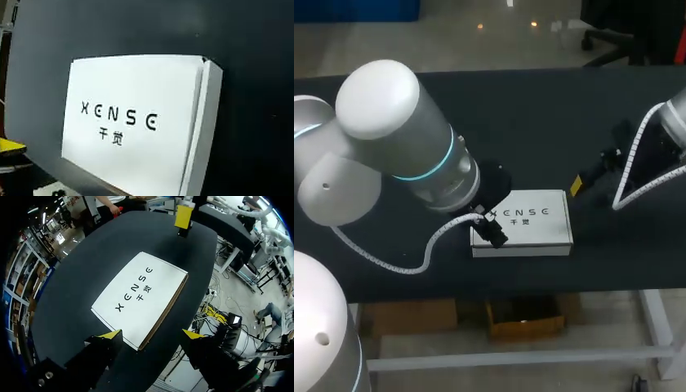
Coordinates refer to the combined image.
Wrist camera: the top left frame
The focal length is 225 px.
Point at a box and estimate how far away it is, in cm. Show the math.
Position in the image: (138, 127)
Edges: (127, 195), (148, 54)
Apparent size = √((148 - 127)² + (195 - 54)²) = 143 px
True size ≈ 13.5 cm
Distance = focal length · true size / apparent size = 225 · 13.5 / 143 = 21.2 cm
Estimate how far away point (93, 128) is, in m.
0.250
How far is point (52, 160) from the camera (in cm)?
41.2
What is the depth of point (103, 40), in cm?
31.1
